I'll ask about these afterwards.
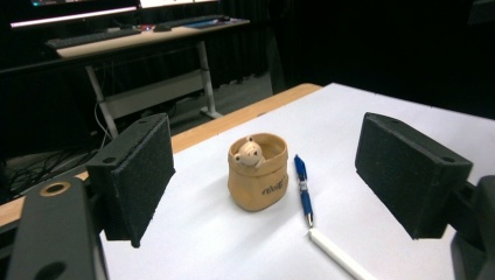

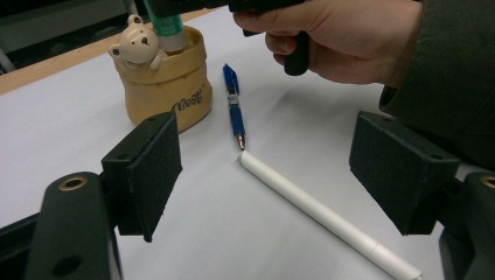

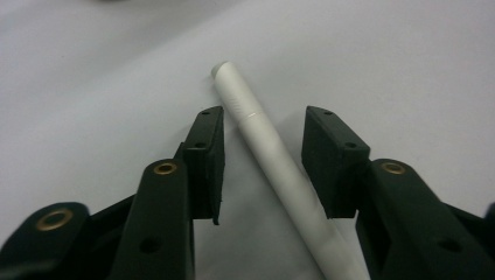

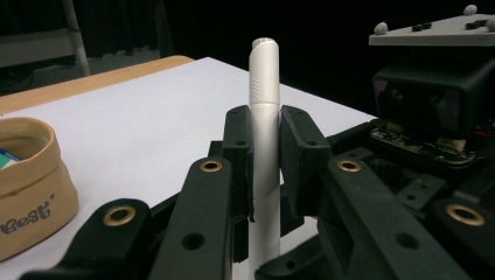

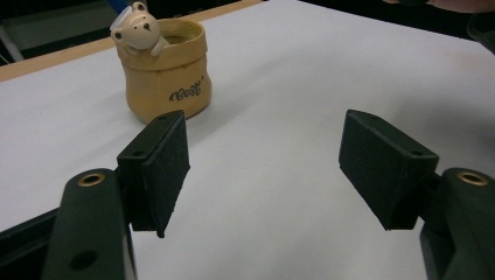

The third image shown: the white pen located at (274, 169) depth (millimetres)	97
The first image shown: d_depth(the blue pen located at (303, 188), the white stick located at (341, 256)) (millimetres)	92
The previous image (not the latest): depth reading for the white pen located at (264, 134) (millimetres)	102
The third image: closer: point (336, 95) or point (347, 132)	point (347, 132)
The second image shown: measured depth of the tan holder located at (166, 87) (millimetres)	210
